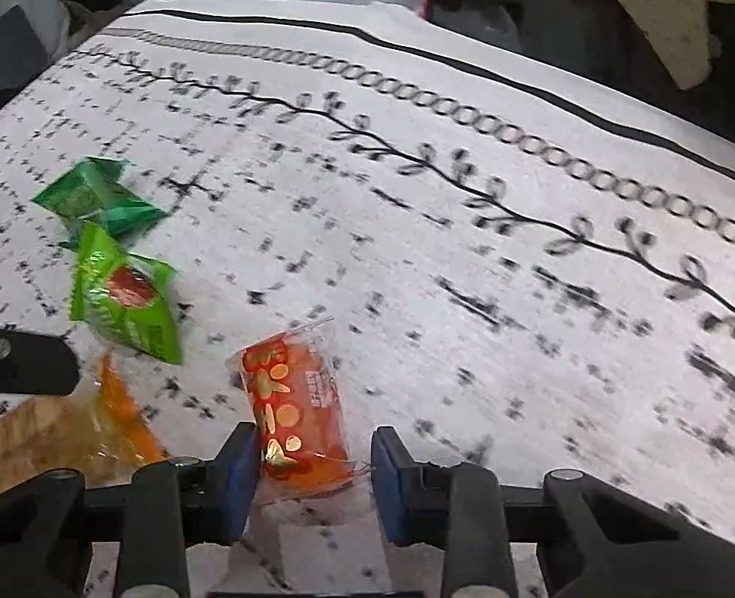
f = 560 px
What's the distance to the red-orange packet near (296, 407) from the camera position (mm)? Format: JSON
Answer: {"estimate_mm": 132}
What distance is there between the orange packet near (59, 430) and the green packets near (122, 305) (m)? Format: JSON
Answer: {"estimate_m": 0.051}
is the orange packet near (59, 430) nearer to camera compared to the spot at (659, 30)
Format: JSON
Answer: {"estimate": true}
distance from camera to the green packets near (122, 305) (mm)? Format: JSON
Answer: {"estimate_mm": 180}
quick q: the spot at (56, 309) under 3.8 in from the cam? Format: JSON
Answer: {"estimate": false}
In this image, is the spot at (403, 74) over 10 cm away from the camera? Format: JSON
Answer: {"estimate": true}
